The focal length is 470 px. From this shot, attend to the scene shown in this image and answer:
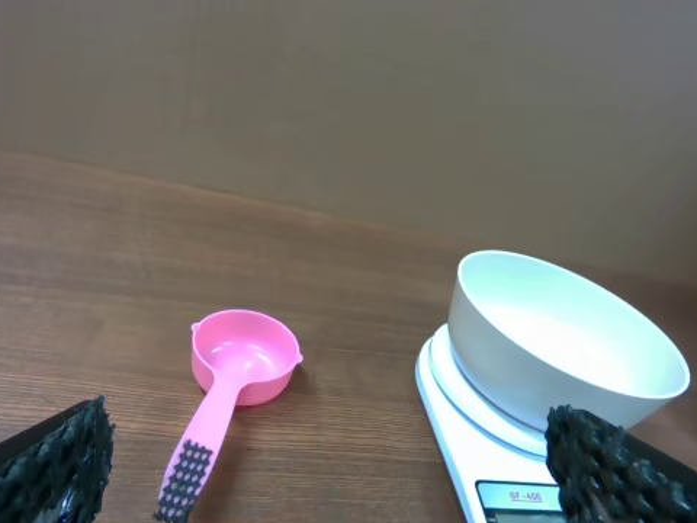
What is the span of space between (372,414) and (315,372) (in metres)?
0.054

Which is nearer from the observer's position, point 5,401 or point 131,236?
point 5,401

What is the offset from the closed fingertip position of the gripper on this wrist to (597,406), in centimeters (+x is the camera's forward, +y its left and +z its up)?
(18.1, -14.9, -5.1)

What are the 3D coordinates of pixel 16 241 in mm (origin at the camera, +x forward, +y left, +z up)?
(396, 285, 17)

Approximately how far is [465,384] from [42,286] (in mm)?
329

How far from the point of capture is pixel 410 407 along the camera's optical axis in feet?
1.182

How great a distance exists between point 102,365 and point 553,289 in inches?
14.23

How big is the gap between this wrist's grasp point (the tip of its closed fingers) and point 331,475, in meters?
0.218

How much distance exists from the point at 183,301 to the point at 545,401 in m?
0.283

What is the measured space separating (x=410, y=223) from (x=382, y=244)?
0.088 m

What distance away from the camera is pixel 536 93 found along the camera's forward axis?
587 mm

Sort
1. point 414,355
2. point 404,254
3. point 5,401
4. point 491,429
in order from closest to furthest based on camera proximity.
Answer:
point 5,401 → point 491,429 → point 414,355 → point 404,254

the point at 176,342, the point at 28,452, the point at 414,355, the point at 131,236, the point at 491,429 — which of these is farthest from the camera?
the point at 131,236

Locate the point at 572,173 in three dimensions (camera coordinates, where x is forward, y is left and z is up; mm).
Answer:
(654, -310, 121)

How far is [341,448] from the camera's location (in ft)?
1.017

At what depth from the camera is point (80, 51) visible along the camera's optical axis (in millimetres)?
502

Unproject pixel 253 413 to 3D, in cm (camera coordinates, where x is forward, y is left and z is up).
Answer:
(31.4, 6.4, -10.2)

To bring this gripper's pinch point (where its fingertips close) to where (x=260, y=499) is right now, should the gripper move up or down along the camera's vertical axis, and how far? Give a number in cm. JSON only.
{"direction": "down", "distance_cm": 10.0}

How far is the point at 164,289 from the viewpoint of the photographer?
0.398m

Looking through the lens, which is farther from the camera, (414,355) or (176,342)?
(414,355)

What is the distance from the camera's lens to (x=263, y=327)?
0.349 meters

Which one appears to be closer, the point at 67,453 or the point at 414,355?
the point at 67,453

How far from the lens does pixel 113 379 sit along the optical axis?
30.3 cm

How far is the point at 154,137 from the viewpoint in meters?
0.560

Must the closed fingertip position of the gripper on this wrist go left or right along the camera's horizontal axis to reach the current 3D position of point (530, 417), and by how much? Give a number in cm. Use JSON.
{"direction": "right", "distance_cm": 12.0}

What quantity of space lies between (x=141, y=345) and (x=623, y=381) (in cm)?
36.2

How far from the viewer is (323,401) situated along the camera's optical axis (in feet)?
1.118
